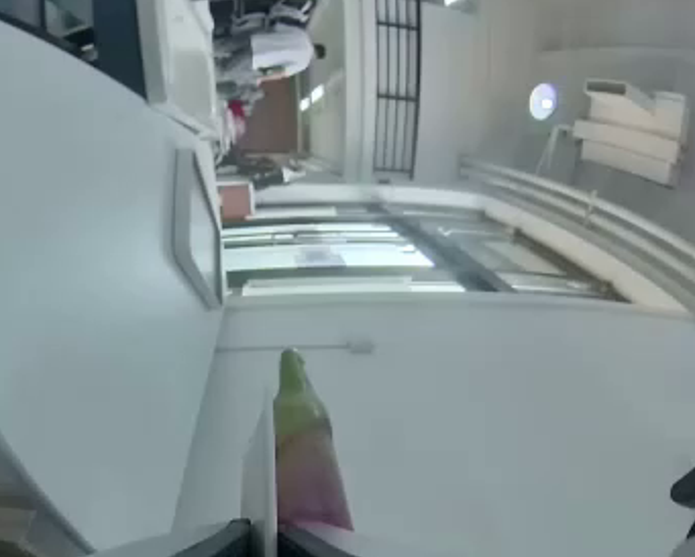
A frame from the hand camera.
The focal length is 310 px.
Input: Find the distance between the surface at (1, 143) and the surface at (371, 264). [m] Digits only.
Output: 2.45
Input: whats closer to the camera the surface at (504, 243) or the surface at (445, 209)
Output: surface at (504, 243)
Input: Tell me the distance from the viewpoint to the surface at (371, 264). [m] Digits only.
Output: 2.55
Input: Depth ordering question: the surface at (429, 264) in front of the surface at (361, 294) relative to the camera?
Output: no
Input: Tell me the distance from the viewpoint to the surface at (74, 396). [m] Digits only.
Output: 0.18
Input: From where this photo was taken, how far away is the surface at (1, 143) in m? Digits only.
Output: 0.13
